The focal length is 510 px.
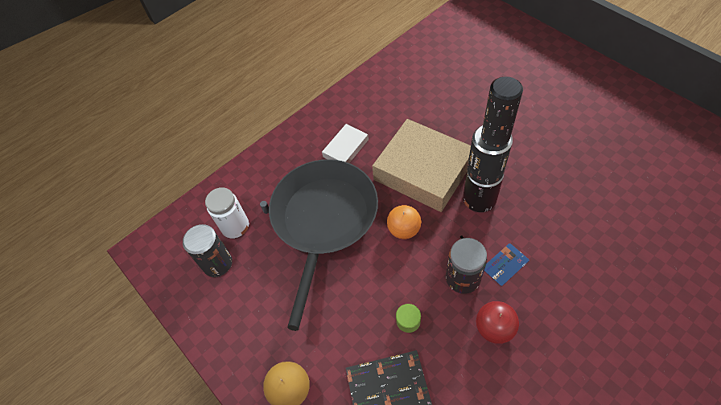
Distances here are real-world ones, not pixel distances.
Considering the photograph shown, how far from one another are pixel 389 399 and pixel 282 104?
1.69m

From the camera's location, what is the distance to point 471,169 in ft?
3.35

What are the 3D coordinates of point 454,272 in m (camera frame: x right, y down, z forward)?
(0.177, 0.131, 0.969)

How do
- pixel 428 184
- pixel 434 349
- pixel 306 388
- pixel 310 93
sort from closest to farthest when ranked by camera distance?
pixel 306 388, pixel 434 349, pixel 428 184, pixel 310 93

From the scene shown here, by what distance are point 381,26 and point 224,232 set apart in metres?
1.78

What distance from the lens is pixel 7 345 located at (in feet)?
6.08

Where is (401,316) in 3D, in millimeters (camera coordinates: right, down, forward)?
(80, 219, 990)

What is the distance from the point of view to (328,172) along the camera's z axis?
47.08 inches

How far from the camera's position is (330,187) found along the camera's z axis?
1191 mm

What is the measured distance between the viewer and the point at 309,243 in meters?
1.12

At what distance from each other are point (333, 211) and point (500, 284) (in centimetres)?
39.0

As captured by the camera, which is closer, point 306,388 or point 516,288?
point 306,388

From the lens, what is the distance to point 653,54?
4.070ft

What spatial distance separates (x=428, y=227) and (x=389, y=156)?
18.4cm

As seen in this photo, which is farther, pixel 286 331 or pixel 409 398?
pixel 286 331

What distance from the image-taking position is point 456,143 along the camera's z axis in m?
1.16

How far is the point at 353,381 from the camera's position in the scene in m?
0.95

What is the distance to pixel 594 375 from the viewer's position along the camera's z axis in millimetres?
937

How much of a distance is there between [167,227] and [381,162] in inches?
20.07

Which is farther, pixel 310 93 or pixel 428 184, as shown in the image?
pixel 310 93

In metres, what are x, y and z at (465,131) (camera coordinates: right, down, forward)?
(0.255, -0.173, 1.250)

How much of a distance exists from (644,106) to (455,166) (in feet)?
1.71

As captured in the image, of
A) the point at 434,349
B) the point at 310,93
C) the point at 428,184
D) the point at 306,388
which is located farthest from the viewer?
the point at 310,93
